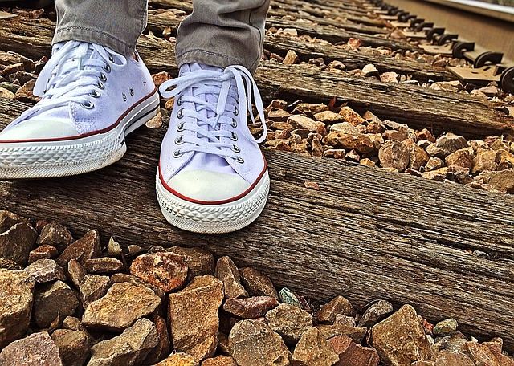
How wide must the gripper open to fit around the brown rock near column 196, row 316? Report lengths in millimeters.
47 millimetres
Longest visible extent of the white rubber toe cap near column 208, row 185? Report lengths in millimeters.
79 millimetres
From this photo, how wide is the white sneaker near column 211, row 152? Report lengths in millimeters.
101 millimetres
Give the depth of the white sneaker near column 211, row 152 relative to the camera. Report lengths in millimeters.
885 millimetres
